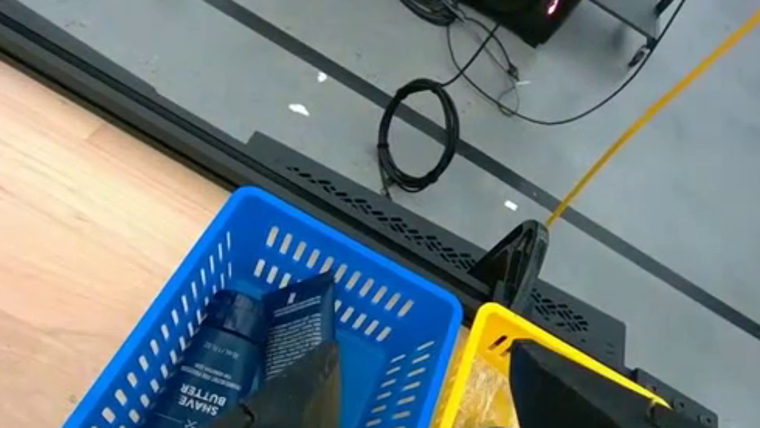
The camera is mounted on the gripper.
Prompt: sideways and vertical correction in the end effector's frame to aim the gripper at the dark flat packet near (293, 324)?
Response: left by 4.9 centimetres, down by 4.7 centimetres

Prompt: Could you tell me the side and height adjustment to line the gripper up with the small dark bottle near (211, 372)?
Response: left by 8.0 centimetres, down by 5.7 centimetres

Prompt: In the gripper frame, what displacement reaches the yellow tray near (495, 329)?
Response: right by 4.6 centimetres, down by 5.4 centimetres, forward by 12.0 centimetres

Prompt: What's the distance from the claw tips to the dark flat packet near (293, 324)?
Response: 13.0 centimetres

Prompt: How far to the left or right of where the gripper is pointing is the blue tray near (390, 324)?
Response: left by 0.5 centimetres

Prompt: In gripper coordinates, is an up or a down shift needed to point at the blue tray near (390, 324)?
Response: down

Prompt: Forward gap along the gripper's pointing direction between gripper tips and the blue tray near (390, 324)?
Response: 12.9 centimetres

